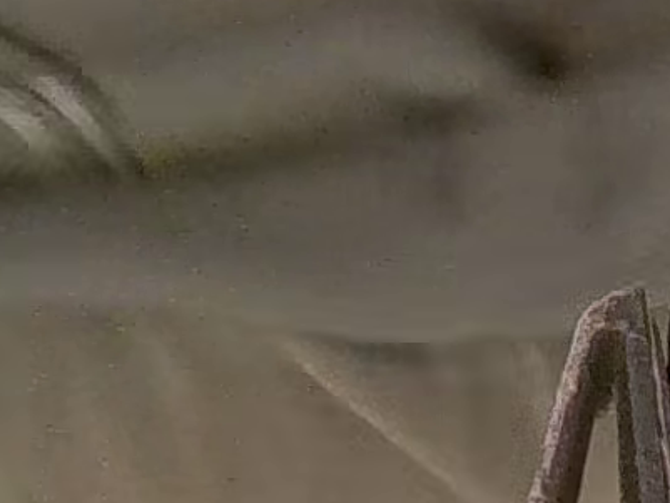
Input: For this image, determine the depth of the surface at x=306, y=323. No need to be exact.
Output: The surface at x=306, y=323 sits about 27 centimetres away.
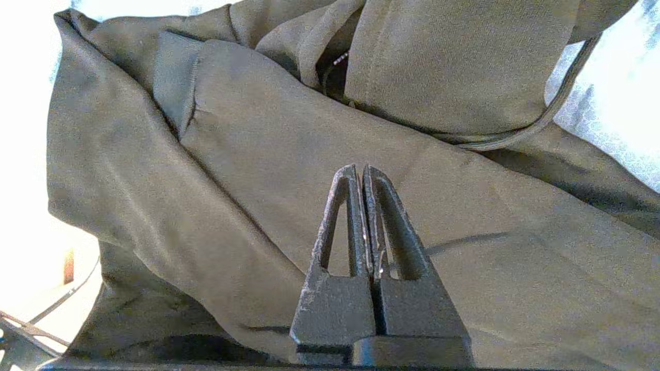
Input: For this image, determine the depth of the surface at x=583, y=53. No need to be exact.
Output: The surface at x=583, y=53 sits about 19 centimetres away.
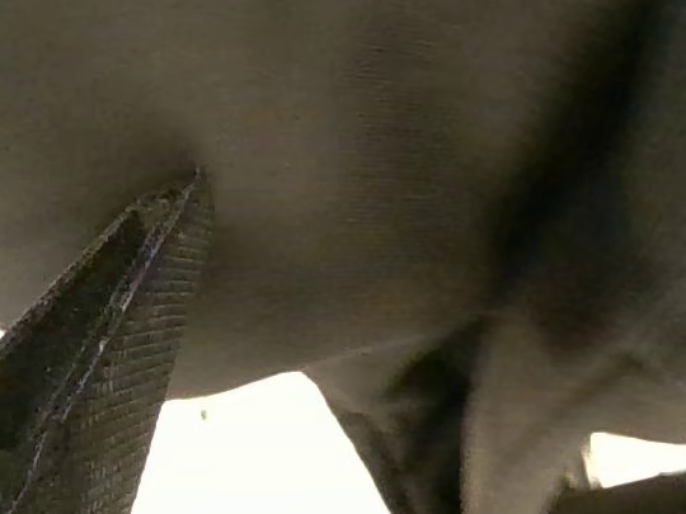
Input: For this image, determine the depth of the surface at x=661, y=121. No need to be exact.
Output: The surface at x=661, y=121 sits about 12 centimetres away.
